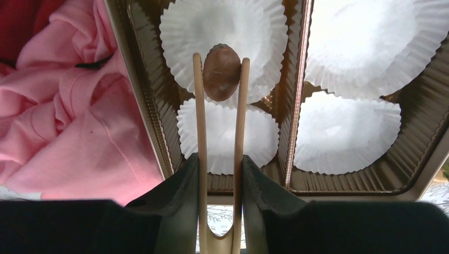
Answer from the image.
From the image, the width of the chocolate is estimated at 2.3 cm.
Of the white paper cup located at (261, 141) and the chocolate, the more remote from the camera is the white paper cup.
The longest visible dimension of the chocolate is 3.6 cm.
